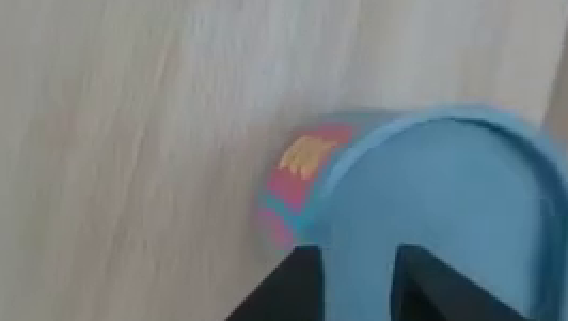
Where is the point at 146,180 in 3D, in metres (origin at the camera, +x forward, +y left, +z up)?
(0.187, 0.037, -0.005)

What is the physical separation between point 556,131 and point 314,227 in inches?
5.86

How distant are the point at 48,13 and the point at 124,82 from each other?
0.03 meters

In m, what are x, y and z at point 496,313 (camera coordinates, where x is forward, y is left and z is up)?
(0.080, -0.025, -0.018)

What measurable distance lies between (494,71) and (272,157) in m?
0.08

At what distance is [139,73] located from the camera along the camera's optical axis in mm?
187

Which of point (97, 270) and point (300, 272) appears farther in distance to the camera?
point (97, 270)

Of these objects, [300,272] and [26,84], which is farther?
[26,84]

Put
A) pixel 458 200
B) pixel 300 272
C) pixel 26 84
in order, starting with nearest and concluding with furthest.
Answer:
pixel 300 272, pixel 458 200, pixel 26 84

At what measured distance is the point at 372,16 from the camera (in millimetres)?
195

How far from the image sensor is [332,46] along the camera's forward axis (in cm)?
19.3

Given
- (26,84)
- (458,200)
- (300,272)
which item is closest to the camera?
(300,272)

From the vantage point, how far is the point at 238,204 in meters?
0.20

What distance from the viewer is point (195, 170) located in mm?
191

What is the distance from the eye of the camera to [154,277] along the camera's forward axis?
0.621 feet

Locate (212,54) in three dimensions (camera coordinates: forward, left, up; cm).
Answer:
(19.1, 2.0, 2.9)

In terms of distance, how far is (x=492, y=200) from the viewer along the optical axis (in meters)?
0.15

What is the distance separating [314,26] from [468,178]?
6.7 centimetres

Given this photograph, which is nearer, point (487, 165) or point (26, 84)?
point (487, 165)

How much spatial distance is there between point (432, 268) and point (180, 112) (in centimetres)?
11.0

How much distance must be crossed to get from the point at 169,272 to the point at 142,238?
12mm

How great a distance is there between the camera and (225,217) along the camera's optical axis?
19.4cm

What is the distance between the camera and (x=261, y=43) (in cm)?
19.3
